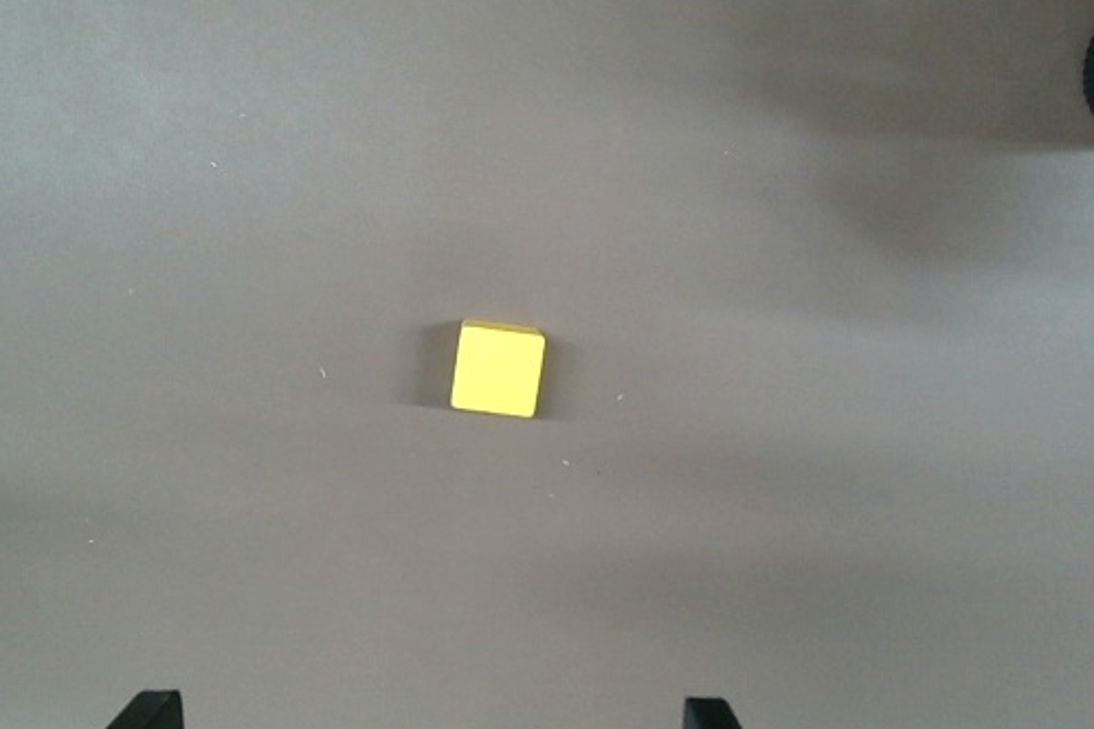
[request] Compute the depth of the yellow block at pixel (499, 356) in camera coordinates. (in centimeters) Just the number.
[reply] 50.0
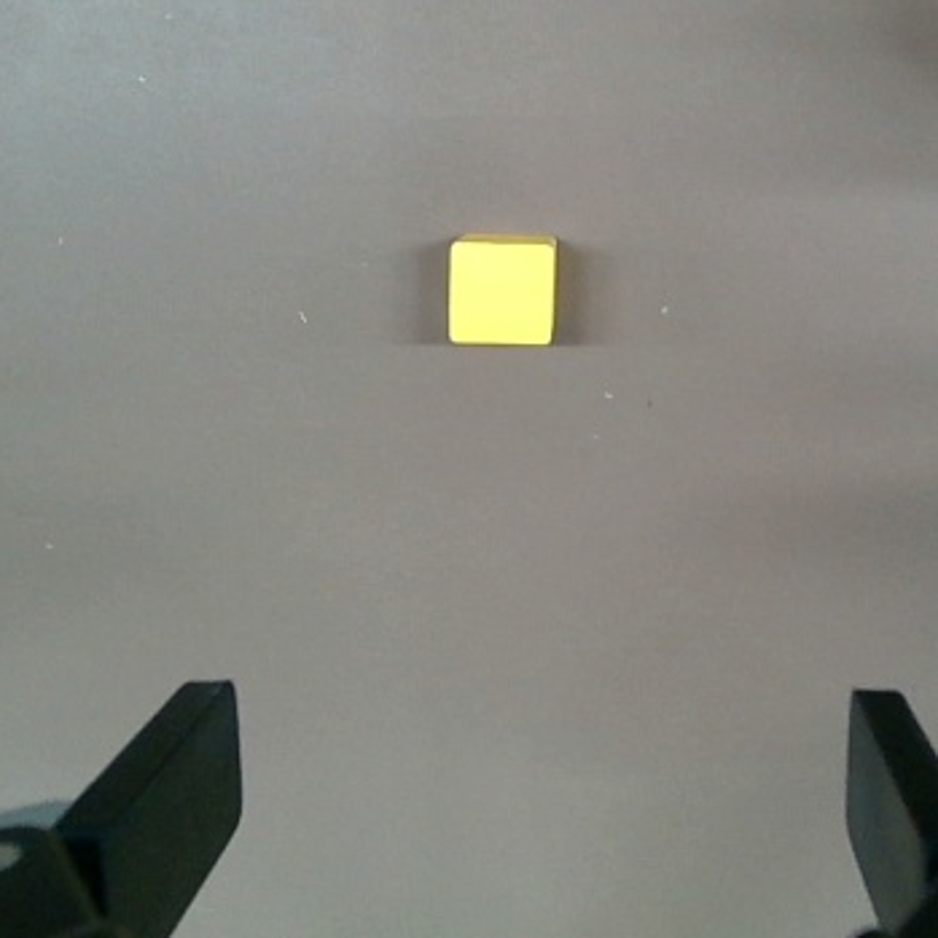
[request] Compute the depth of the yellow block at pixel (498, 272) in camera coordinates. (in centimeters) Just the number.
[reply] 50.4
